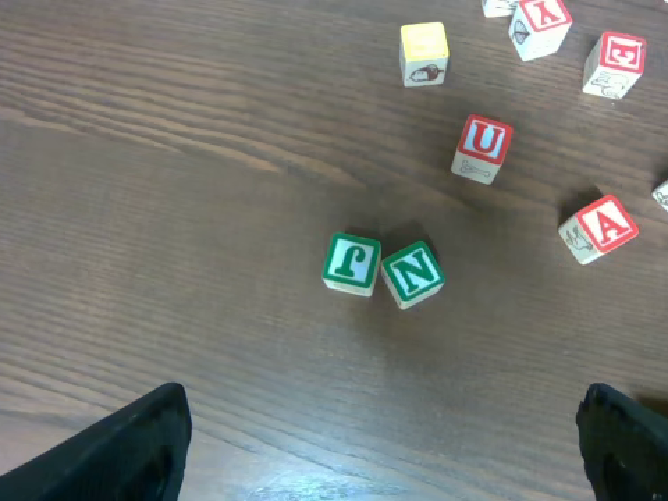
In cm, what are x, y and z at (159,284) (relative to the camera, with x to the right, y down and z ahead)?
(-11.4, 2.3, 31.2)

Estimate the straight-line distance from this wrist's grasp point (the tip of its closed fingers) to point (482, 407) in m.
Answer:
0.201

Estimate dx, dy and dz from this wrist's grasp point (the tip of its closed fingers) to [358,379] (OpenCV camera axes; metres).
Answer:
(0.007, 0.046, 0.186)

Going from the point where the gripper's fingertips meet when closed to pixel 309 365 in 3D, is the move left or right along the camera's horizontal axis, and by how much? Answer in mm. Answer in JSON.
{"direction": "left", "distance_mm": 23}

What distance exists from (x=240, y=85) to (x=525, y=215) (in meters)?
0.229

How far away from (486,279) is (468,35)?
192 millimetres

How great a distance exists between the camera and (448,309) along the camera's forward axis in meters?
0.286

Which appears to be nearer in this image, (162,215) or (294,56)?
(162,215)

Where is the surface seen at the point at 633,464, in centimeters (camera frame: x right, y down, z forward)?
(4.8, 3.4, 6.7)

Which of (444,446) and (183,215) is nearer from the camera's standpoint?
(444,446)

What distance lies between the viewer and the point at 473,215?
0.301m

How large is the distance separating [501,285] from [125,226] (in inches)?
10.15

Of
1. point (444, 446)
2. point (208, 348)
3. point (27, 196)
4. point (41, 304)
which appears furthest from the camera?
point (27, 196)

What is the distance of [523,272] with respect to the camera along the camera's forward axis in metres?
0.287

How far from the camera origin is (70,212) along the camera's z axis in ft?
1.094

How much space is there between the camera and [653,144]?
30.0 centimetres

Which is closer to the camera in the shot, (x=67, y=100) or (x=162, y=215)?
(x=162, y=215)

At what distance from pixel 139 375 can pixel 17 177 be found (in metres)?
0.174

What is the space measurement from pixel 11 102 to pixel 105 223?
0.130 m

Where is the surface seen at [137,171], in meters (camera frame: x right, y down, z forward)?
(-0.139, -0.056, 0.337)

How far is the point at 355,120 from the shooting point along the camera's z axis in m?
0.330

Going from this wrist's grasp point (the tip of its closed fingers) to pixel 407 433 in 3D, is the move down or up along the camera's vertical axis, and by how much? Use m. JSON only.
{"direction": "down", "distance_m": 0.077}

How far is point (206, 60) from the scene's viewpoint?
357 mm

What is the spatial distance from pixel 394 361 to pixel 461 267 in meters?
0.075

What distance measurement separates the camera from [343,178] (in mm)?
318

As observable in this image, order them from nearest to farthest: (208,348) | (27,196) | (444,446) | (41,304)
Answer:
(444,446) → (208,348) → (41,304) → (27,196)

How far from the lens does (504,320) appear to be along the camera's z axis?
0.918 feet
